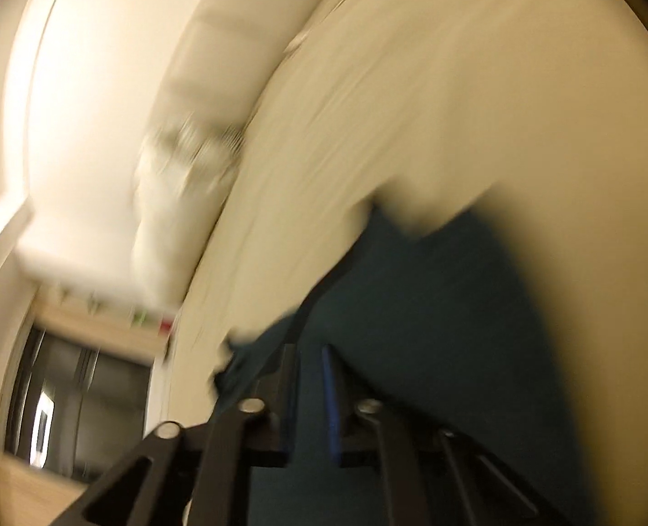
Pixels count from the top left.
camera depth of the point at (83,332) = 1898 mm
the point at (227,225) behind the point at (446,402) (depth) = 639 mm
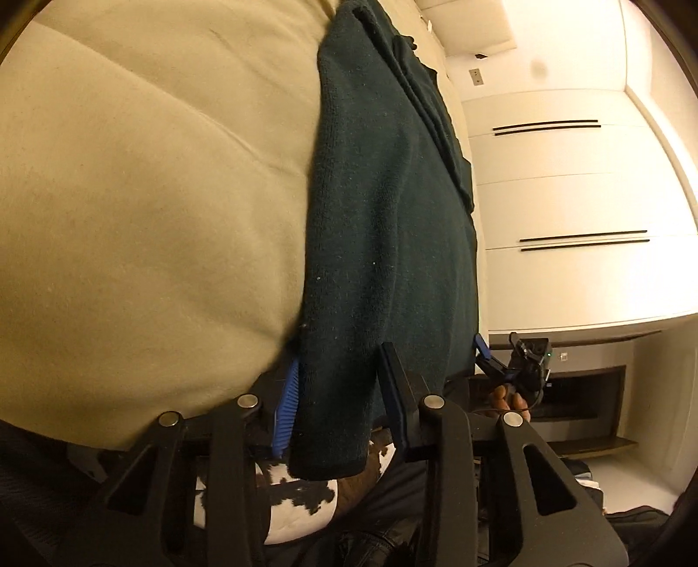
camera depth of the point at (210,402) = 76 mm
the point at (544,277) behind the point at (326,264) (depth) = 1130 mm
